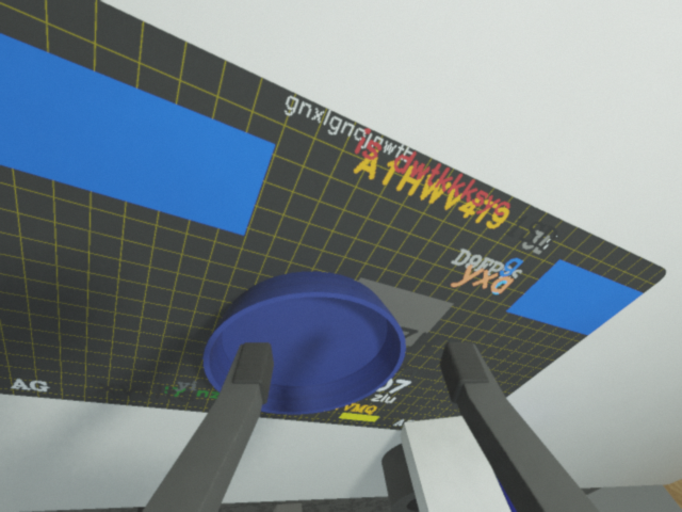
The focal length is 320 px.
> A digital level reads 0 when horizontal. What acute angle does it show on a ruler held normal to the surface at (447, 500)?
0 deg
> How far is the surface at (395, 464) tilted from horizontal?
90 deg
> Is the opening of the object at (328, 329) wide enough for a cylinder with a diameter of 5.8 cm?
yes
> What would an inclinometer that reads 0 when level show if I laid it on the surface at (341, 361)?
0 deg
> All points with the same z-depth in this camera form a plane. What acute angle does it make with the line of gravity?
52 deg
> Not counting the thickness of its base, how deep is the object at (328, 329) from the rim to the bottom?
1.9 cm
